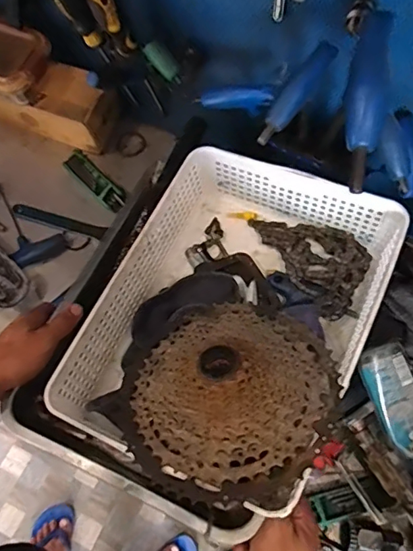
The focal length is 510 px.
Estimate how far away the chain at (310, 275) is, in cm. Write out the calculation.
Edge pixels: (250, 220), (337, 319)
Real size across the line of sight ≈ 14.9 cm
Size in pixels = √((337 - 250)² + (319 - 220)²) = 132 px
Distance from the camera = focal length × real size / size in pixels = 510 × 14.9 / 132 = 57.6 cm
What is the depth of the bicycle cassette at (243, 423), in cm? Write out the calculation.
Edge pixels: (121, 388), (339, 388)
Real size across the line of sight ≈ 18.9 cm
Size in pixels = 339 - 121 = 218 px
Distance from the camera = focal length × real size / size in pixels = 510 × 18.9 / 218 = 44.2 cm
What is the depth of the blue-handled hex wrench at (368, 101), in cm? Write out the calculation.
Edge pixels: (370, 11), (362, 192)
Real size across the line of sight ≈ 14.1 cm
Size in pixels = √((370 - 362)² + (192 - 11)²) = 181 px
Distance from the camera = focal length × real size / size in pixels = 510 × 14.1 / 181 = 39.7 cm
